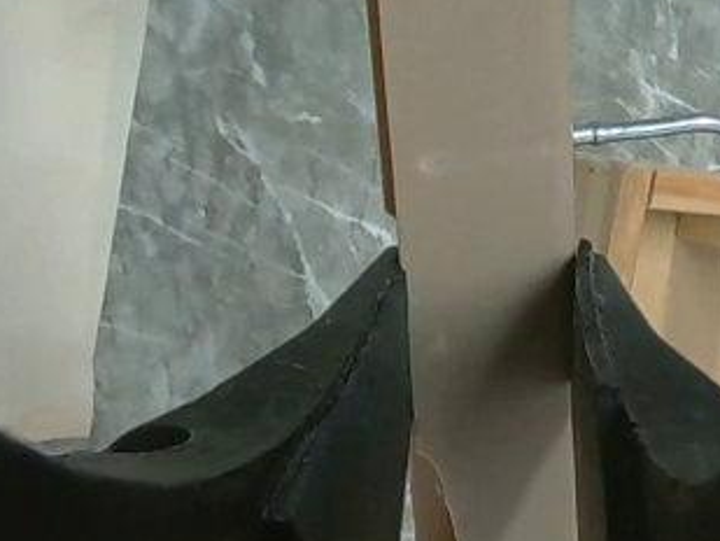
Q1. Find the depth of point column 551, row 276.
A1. 13.4cm

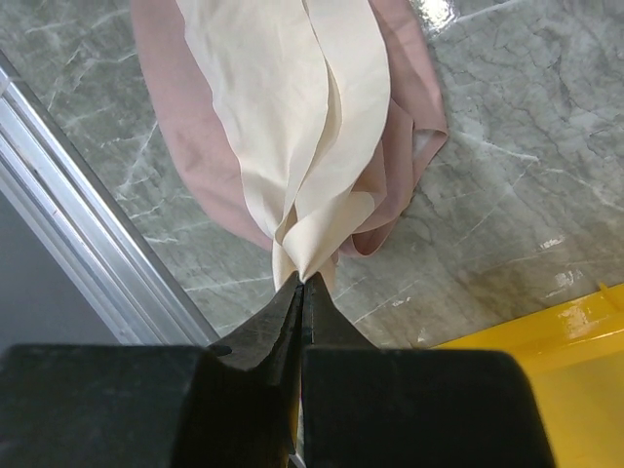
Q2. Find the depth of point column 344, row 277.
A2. 27.1cm

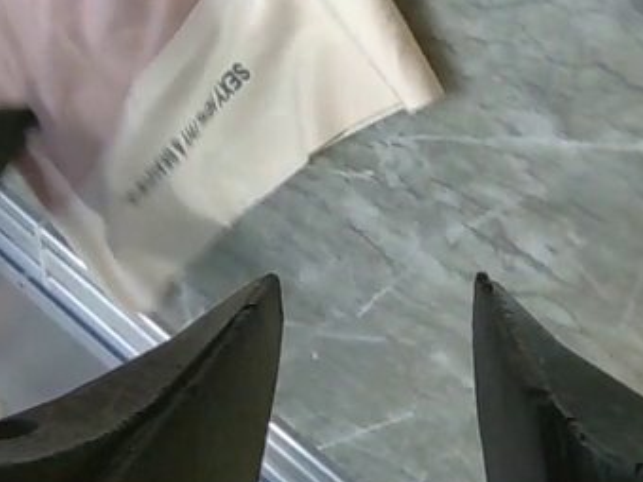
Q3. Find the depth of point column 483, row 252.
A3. 24.7cm

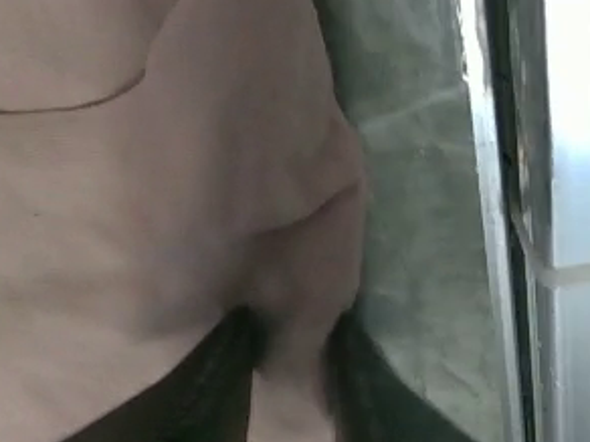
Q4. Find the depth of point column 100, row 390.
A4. 15.4cm

